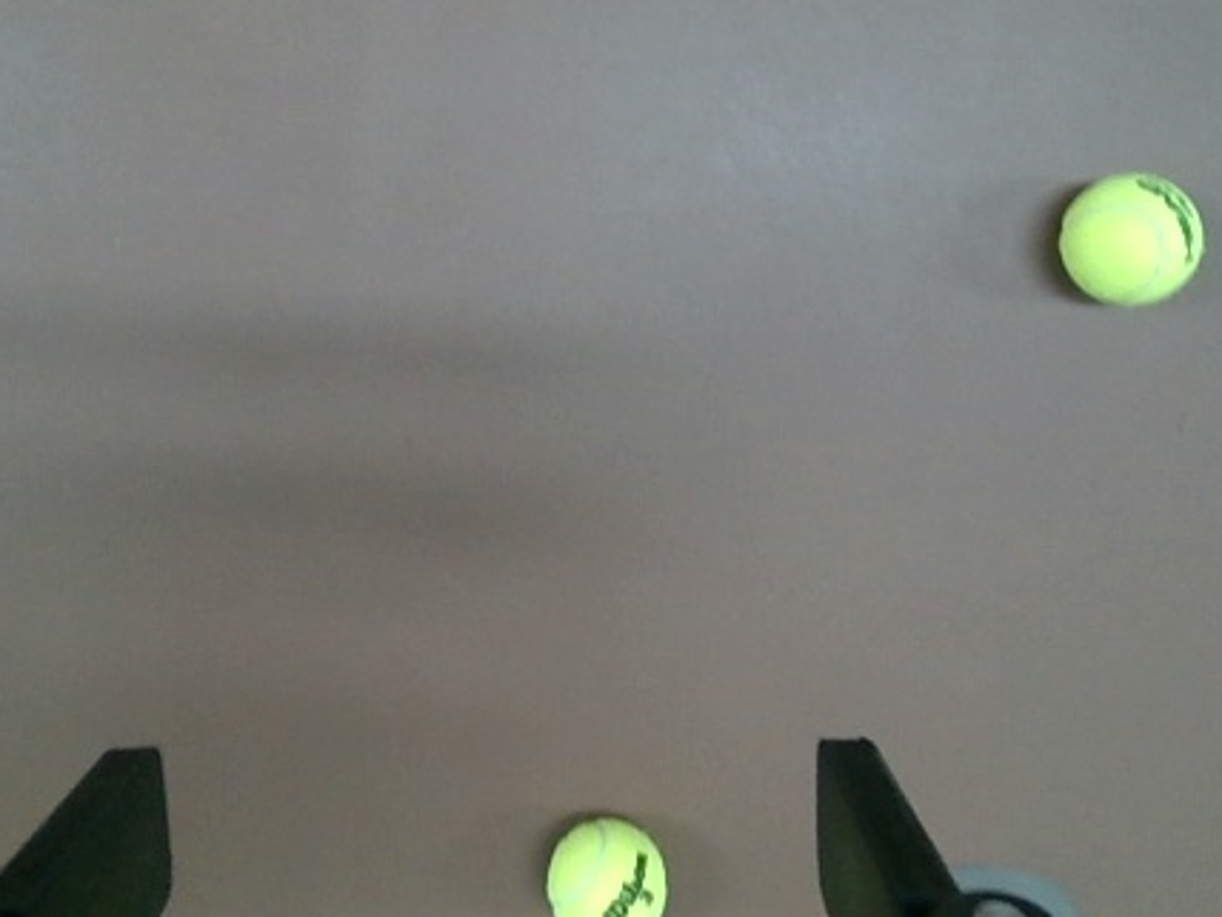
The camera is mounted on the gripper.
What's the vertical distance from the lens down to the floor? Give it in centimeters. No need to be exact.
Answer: 61 cm
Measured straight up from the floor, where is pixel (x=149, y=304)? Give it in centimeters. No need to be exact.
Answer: 0 cm
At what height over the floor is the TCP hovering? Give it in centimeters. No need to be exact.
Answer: 46 cm
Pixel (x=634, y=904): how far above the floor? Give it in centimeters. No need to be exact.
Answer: 5 cm
